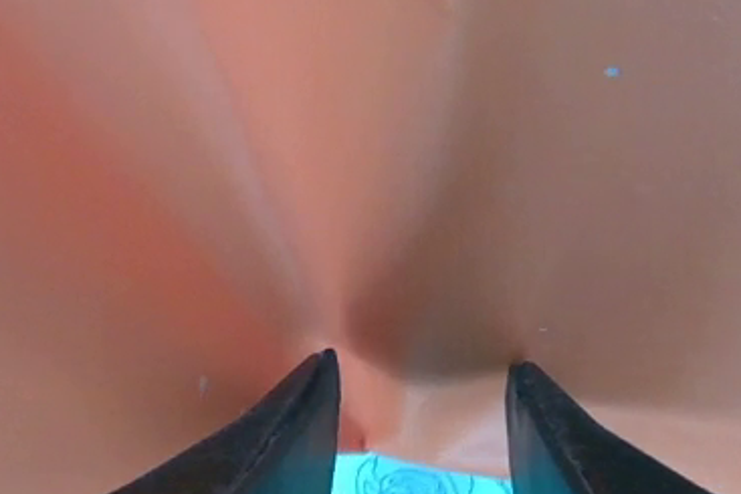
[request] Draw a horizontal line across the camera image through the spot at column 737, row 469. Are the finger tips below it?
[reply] no
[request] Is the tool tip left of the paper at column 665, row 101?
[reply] yes
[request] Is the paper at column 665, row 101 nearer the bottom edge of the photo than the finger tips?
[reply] no
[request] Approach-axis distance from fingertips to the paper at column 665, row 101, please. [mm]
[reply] ~25 mm
